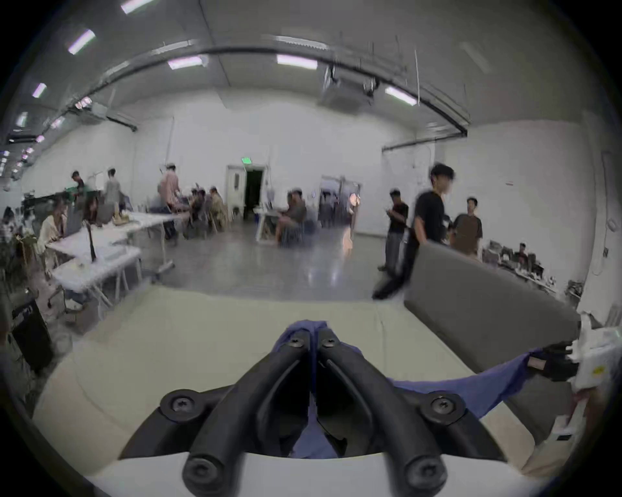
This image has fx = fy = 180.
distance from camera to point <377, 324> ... 3.3 ft
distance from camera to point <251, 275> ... 8.6 ft
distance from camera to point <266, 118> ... 18.2 ft
